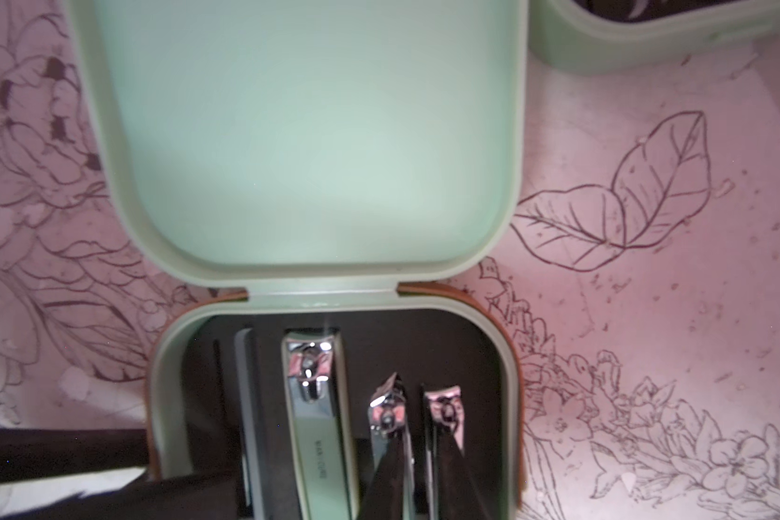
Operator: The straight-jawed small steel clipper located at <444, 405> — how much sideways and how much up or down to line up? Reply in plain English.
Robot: Shift 1 centimeter to the right and 1 centimeter up.
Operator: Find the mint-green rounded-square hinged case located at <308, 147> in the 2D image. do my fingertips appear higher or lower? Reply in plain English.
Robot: In the 2D image, the fingertips appear lower than the mint-green rounded-square hinged case located at <308, 147>.
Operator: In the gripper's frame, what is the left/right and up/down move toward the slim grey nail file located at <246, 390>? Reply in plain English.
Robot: The move is 5 centimeters to the left and 2 centimeters up.
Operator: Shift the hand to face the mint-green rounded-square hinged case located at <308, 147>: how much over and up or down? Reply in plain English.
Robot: Go 3 centimeters to the left and 8 centimeters up.
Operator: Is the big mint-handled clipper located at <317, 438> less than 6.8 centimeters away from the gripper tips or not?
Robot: yes
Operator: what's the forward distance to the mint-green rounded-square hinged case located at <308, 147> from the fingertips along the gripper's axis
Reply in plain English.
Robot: The mint-green rounded-square hinged case located at <308, 147>: 3 centimeters.
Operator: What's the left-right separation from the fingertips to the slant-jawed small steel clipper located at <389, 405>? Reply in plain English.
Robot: Around 1 centimeter to the left.
